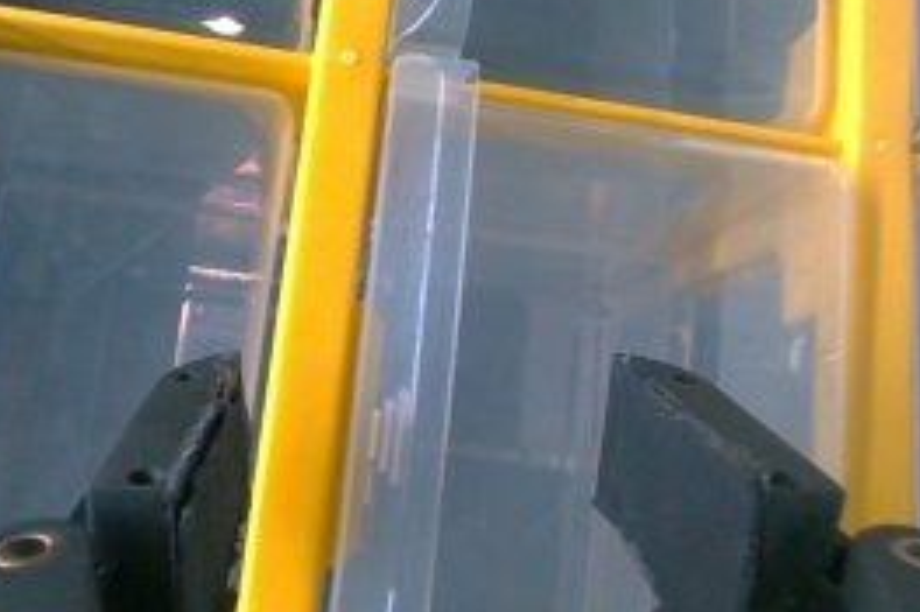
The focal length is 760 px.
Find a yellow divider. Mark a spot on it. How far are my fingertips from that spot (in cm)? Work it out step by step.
Where the fingertips would meet: pixel (424, 414), depth ≈ 11.4 cm
Yellow divider: pixel (320, 379), depth ≈ 12.0 cm
Ahead = object depth − fingertip depth = 12.0 − 11.4 = 0.6 cm
Right of the fingertips ≈ -1.6 cm
Down from the fingertips ≈ -0.5 cm
Distance = √(ahead² + right² + down²) = √(0.6² + (-1.6)² + (-0.5)²) = 1.8 cm
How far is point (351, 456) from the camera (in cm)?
11.7
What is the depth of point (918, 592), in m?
0.062
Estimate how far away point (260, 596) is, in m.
0.116
